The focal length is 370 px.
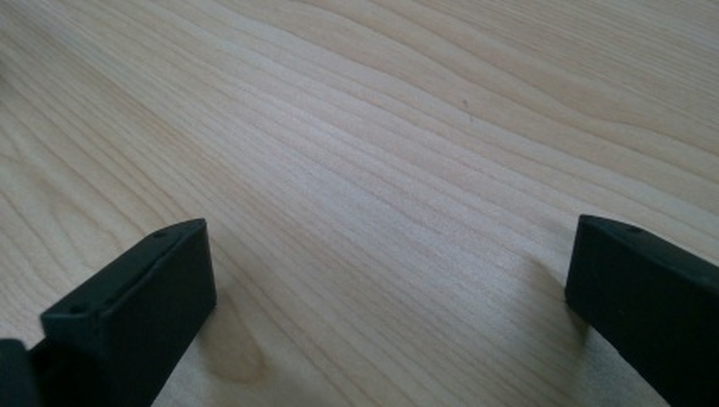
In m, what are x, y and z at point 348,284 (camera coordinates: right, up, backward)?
(-0.003, -0.026, -0.119)

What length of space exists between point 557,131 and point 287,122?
105 millimetres

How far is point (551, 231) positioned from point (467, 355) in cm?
5.2

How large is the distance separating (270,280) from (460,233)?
65 millimetres

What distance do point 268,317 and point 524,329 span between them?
0.260 ft

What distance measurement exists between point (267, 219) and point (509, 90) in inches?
4.31

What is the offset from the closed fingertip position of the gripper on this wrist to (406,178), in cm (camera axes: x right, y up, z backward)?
(0.8, 1.5, -2.2)

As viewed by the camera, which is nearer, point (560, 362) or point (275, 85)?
point (560, 362)

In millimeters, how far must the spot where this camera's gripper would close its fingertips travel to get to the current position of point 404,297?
25

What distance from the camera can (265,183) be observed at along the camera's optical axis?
0.442 ft

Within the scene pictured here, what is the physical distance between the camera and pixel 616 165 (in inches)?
5.33

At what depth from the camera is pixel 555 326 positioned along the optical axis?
11.3cm

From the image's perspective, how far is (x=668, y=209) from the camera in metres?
0.128

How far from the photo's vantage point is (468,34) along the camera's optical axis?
0.164 m

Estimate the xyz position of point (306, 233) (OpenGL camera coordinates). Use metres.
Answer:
(-0.018, -0.010, -0.127)

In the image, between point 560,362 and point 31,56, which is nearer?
point 560,362

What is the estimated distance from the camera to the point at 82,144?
5.62 inches

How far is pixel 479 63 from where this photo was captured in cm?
15.7

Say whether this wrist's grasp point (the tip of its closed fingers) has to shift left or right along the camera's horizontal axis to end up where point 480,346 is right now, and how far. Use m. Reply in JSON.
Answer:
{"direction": "right", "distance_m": 0.028}

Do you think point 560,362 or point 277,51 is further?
point 277,51

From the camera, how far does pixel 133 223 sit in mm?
129

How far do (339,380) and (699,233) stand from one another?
0.129 m

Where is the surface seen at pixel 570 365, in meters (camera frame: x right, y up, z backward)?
(0.063, -0.048, -0.108)

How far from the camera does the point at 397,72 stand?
6.15 inches

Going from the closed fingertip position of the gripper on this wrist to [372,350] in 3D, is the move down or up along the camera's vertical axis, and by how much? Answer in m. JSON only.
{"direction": "down", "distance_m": 0.038}
